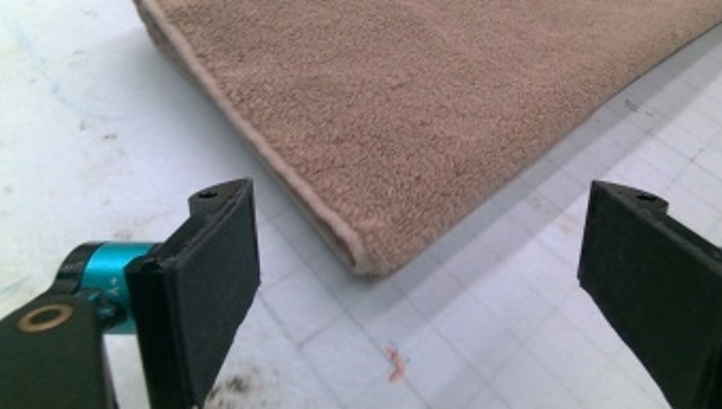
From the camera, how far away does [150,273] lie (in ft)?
0.229

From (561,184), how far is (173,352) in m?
0.178

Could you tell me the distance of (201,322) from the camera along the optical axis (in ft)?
0.257

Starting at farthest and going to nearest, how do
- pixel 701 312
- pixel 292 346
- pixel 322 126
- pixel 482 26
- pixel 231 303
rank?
pixel 482 26 > pixel 322 126 > pixel 292 346 > pixel 231 303 > pixel 701 312

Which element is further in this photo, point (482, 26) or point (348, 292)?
point (482, 26)

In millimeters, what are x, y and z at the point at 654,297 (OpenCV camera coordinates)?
(51, 16, 79)

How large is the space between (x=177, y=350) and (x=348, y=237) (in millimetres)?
85

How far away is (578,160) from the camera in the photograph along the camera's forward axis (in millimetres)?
212

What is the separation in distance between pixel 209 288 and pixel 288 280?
86mm

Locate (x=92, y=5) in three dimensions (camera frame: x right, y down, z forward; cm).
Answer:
(-15.0, -11.2, 25.7)

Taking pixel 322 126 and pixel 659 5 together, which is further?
pixel 659 5

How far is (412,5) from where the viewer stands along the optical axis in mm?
243

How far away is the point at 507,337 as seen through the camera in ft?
0.522

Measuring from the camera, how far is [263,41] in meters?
0.216

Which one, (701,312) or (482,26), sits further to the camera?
(482,26)

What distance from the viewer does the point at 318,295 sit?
0.164m

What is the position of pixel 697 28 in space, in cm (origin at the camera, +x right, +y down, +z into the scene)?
(19.6, -10.3, 25.8)

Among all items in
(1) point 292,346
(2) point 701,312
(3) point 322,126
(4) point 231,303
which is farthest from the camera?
(3) point 322,126

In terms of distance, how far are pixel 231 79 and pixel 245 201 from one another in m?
0.120

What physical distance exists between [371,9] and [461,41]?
5.0 centimetres

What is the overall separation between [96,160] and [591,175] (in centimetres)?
21.4

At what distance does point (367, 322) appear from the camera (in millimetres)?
159

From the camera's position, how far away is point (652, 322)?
8.0cm
